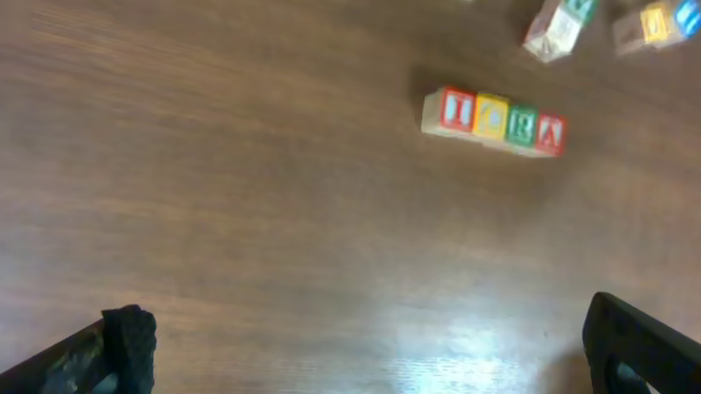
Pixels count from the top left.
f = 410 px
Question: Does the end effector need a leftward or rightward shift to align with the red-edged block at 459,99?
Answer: The red-edged block at 459,99? right.

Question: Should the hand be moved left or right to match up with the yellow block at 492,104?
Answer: Hmm, right.

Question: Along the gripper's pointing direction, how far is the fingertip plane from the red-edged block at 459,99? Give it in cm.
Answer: 24.3 centimeters forward.

